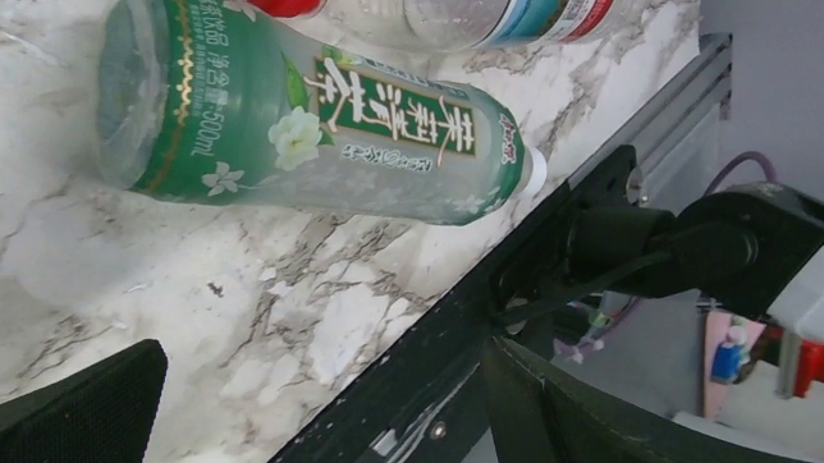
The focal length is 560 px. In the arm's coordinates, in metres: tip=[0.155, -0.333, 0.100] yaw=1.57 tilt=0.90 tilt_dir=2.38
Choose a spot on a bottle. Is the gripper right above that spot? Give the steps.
Bottle: pixel (250, 117)
Where the gripper would land: (168, 278)
Offset right in the image ≈ 0.000 m
Offset up in the image ≈ 0.060 m
Image right, in the arm's axes = (cos(yaw), sin(yaw)) = (cos(1.57), sin(1.57)) = (0.001, 1.000)
Image up, in the arm's axes = (-sin(yaw), cos(yaw)) = (-1.000, 0.001)
Move = offset right * image right + offset up * image up = 0.000 * (0.001, 1.000) + 0.060 * (-1.000, 0.001) = (-0.060, 0.000) m
Goal = tip + move = (0.155, -0.333) + (-0.060, 0.000) = (0.095, -0.333) m
Distance to move = sqrt((-0.060)^2 + 0.000^2) = 0.060 m
Lined up (within 0.02 m)? 0.060 >= 0.02, so no
